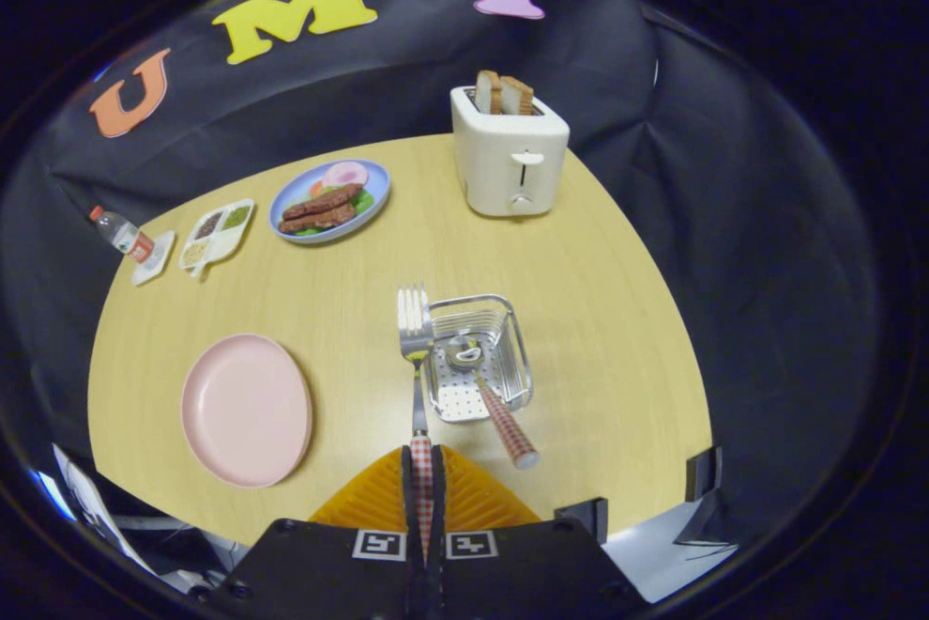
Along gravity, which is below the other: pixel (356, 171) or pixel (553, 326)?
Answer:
pixel (553, 326)
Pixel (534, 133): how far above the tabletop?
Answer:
approx. 16.7 cm
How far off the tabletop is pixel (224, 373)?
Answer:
approx. 1.5 cm
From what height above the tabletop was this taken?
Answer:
approx. 31.9 cm
